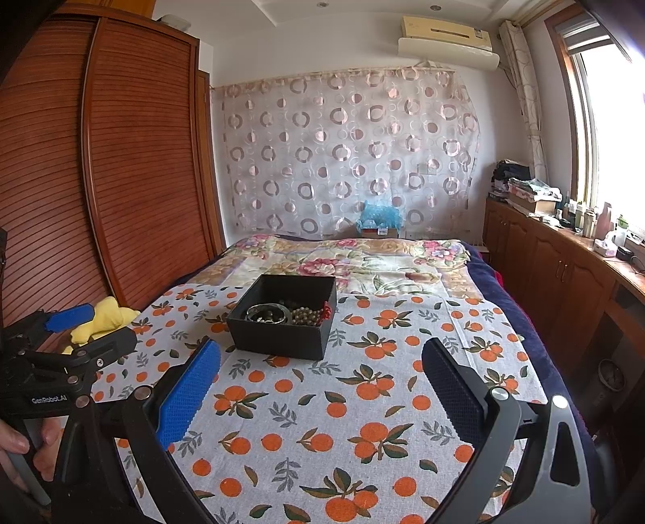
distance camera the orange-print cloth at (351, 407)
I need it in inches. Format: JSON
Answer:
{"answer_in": 9.4}
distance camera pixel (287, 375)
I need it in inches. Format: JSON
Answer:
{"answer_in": 11.3}
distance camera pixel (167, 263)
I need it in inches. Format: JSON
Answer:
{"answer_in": 41.4}
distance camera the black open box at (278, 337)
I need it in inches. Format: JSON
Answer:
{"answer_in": 11.8}
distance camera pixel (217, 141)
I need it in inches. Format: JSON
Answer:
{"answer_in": 79.3}
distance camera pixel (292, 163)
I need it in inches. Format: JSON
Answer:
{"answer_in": 79.5}
